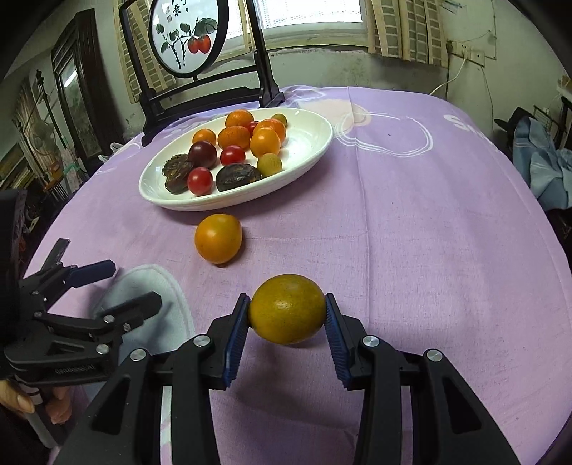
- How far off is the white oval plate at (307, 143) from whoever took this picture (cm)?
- The camera is separated from the white oval plate at (307, 143) by 26.3 cm.
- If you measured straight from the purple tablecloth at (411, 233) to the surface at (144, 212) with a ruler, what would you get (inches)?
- The real-world distance between the purple tablecloth at (411, 233) and the surface at (144, 212) is approximately 11.7 in.
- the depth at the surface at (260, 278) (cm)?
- The z-distance from the camera to the surface at (260, 278) is 15.9 cm.
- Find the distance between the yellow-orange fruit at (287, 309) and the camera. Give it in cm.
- The distance between the lens and the yellow-orange fruit at (287, 309) is 9.9 cm.
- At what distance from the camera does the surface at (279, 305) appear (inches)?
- The camera is separated from the surface at (279, 305) by 3.9 in.
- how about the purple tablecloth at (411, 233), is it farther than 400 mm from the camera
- no
